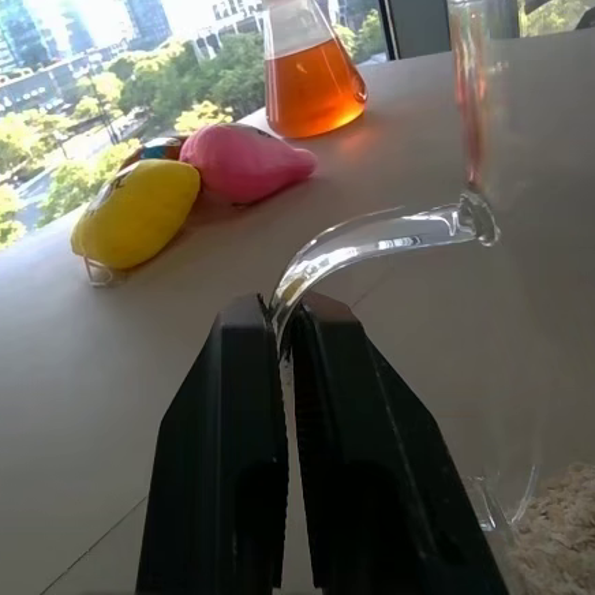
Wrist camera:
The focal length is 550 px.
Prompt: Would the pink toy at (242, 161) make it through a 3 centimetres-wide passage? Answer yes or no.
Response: No

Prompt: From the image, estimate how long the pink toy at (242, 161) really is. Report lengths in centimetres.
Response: 8.3 centimetres

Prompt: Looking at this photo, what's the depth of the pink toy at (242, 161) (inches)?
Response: 15.2 inches

